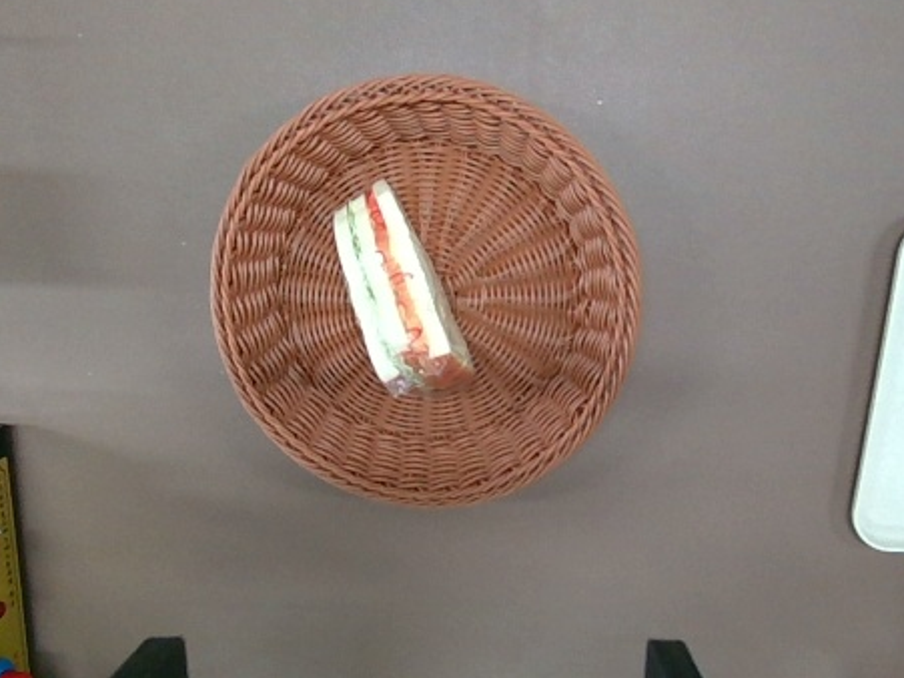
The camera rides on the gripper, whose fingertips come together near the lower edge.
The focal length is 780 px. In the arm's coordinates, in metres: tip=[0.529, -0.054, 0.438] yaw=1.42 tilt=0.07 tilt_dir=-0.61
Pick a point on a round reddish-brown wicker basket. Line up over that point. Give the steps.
Round reddish-brown wicker basket: at (522, 225)
Where the gripper would land: (476, 344)
Gap right in the picture ~ 0.032 m
Gap up in the picture ~ 0.086 m
Picture right, in the arm's axes = (cos(yaw), sin(yaw)) = (cos(1.42), sin(1.42)) = (0.150, 0.989)
Picture up, in the arm's axes = (-sin(yaw), cos(yaw)) = (-0.989, 0.150)
Move = gap right * picture right + gap up * picture up = 0.032 * (0.150, 0.989) + 0.086 * (-0.989, 0.150) = (-0.080, 0.045) m
Target = tip + move = (0.529, -0.054) + (-0.080, 0.045) = (0.449, -0.009) m
Length of the move = sqrt((-0.080)**2 + 0.045**2) = 0.092 m
Lined up before moving (within 0.02 m)? 0.092 >= 0.02, so no
